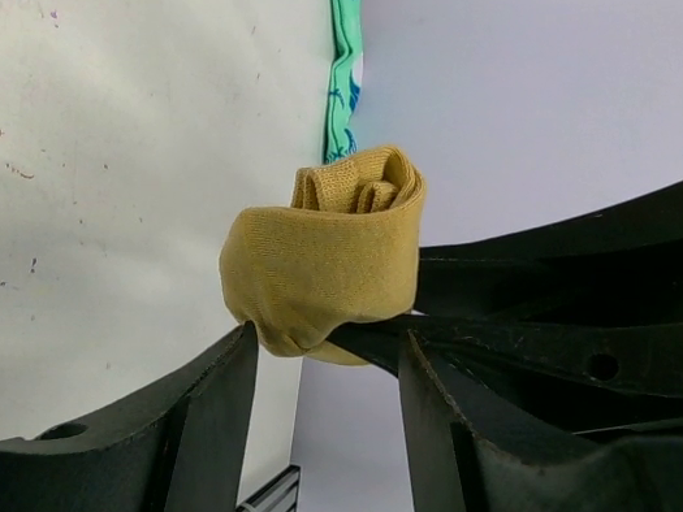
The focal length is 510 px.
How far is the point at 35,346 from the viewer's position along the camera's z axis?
0.703 ft

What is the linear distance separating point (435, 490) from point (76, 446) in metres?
0.057

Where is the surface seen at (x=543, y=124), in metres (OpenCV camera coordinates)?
(0.272, -0.178, 0.689)

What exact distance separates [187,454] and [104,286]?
0.196 m

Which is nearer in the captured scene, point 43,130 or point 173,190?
point 43,130

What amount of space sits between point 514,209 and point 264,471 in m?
0.452

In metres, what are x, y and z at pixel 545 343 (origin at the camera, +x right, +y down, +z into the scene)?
(0.058, 0.025, 0.142)

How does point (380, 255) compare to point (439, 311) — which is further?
point (439, 311)

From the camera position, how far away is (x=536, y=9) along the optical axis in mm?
716

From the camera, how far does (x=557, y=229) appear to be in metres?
0.161

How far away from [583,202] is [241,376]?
0.644 metres

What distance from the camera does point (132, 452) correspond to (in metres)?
0.064

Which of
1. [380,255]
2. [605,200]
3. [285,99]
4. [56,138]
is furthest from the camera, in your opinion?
[605,200]

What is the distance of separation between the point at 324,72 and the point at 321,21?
0.057 m

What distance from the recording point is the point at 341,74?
2.215ft

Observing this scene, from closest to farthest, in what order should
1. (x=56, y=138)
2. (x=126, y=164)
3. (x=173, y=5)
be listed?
(x=56, y=138)
(x=126, y=164)
(x=173, y=5)

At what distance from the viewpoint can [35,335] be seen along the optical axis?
0.214m

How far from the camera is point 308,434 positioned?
26.84 inches

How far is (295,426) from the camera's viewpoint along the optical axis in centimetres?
68.7

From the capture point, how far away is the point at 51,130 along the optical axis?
0.706ft

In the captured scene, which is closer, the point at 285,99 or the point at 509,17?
the point at 285,99

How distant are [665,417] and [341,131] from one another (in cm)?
56.9

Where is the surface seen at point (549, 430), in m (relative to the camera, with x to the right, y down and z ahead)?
(0.031, 0.026, 0.075)
